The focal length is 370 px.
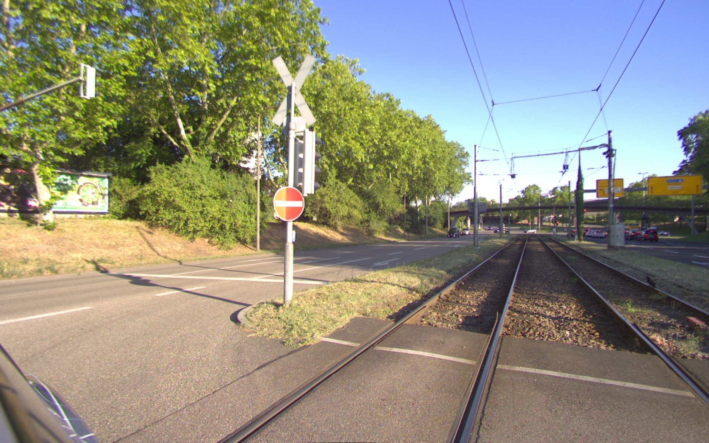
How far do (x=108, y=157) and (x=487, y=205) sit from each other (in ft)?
116

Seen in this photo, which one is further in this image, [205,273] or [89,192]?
[89,192]

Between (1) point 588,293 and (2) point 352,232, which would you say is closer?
(1) point 588,293

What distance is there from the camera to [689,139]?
204 feet

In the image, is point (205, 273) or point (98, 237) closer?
point (205, 273)

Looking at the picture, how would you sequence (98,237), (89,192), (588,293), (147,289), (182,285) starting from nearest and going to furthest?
(588,293)
(147,289)
(182,285)
(98,237)
(89,192)

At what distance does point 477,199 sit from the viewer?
97.2 ft

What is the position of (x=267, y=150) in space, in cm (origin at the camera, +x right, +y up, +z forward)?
(-864, 725, 3915)

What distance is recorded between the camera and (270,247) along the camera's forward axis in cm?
2894

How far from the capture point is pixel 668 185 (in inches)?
1507

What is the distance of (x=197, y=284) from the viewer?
10876mm

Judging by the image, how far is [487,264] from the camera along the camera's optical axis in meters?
16.4

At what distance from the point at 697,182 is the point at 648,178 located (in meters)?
3.87

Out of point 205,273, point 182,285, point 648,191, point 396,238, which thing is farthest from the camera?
point 396,238

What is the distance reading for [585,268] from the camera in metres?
15.8

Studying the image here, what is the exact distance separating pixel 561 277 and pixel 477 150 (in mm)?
18743

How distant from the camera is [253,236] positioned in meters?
27.2

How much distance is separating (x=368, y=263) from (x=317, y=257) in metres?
5.68

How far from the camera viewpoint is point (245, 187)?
2681cm

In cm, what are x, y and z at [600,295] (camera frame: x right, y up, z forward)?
(610, -178, 895)

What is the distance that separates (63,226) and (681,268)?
2835 cm

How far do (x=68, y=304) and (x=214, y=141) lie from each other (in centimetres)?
2079

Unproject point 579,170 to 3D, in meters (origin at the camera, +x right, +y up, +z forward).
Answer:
(24.77, 5.24, 39.56)
